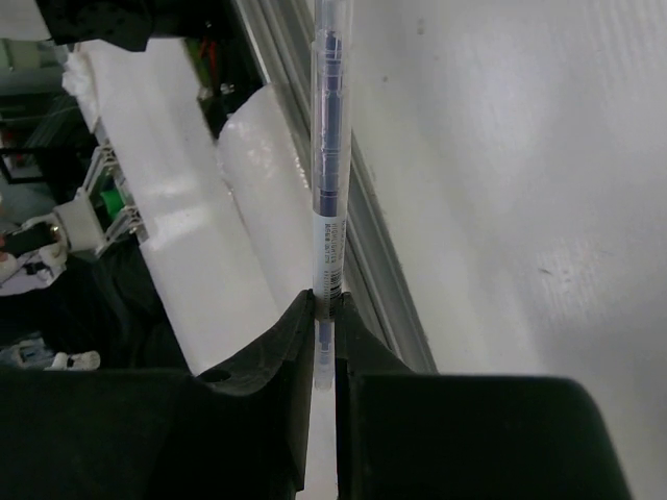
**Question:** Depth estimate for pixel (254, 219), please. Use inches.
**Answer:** I'd estimate 17.7 inches.

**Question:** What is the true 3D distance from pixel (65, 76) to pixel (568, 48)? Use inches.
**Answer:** The distance is about 32.2 inches.

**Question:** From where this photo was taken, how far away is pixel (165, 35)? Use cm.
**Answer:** Maybe 35.7 centimeters.

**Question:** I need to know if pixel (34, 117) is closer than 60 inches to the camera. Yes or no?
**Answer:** no

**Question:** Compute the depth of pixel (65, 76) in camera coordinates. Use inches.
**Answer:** Somewhere near 28.1 inches.

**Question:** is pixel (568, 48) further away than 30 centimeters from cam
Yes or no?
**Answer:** no

